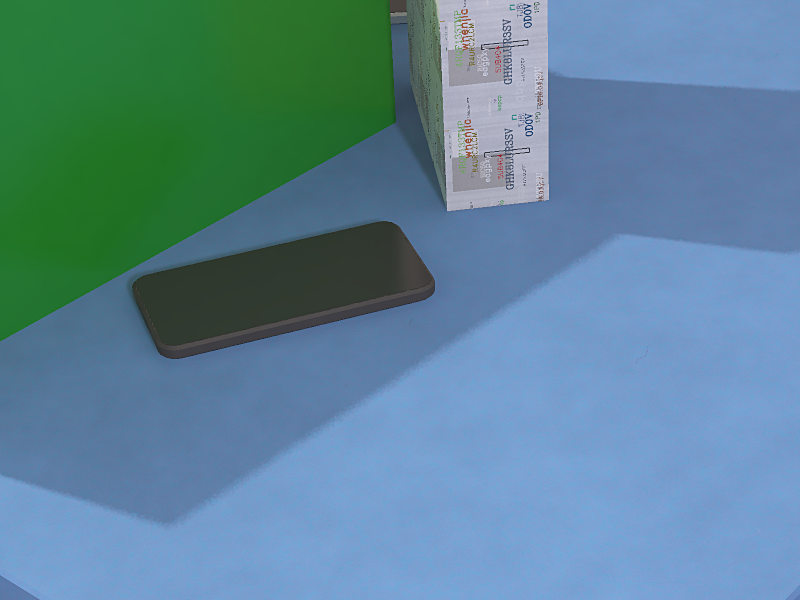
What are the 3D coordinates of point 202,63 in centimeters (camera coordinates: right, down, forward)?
(-10.3, -12.3, 112.5)

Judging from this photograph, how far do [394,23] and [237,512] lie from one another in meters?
0.470

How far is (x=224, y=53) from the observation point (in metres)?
1.134

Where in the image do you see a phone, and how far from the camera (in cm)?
(281, 289), 110.8 cm

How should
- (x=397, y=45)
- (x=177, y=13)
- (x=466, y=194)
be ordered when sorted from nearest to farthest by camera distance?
(x=177, y=13)
(x=466, y=194)
(x=397, y=45)

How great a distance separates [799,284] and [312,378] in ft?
0.838

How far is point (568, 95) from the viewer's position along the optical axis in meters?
1.275

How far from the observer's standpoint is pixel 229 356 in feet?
3.529

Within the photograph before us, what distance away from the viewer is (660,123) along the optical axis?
4.080 feet

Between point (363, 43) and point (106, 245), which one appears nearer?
point (106, 245)

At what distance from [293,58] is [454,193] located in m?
0.114

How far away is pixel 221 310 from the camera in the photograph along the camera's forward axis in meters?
1.094

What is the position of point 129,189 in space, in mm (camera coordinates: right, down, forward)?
(-140, -57, 1121)

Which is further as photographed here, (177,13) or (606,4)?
(606,4)

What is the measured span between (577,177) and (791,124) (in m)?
0.134

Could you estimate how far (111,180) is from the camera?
1.109 m

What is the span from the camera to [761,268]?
1.118 metres

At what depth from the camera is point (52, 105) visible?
106.1cm
